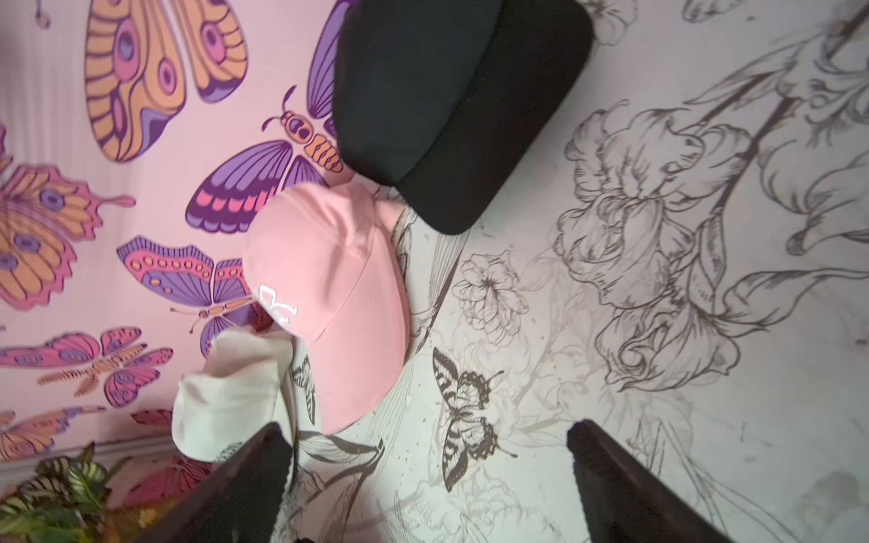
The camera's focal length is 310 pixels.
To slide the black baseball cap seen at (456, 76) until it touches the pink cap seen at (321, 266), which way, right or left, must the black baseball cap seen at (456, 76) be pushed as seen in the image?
left
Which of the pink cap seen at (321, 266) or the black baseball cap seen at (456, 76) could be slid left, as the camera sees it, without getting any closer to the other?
the pink cap
